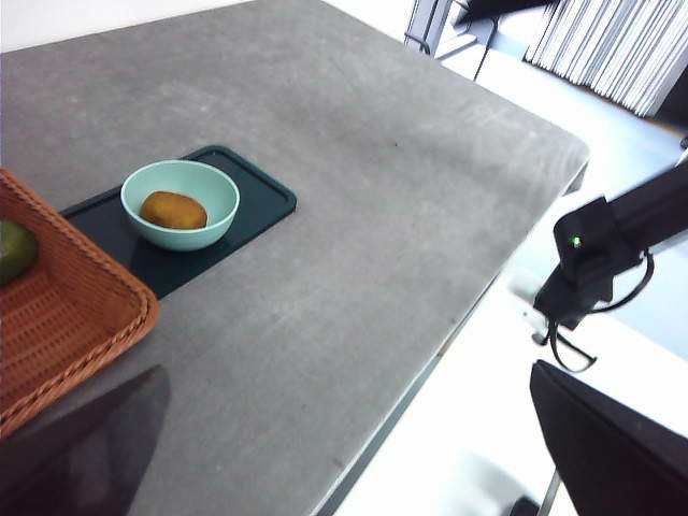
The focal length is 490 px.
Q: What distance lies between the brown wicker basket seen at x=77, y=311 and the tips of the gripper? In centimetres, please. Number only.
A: 42.9
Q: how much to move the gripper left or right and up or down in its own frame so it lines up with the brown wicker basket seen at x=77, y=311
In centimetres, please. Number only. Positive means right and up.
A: (-26.0, -13.8)
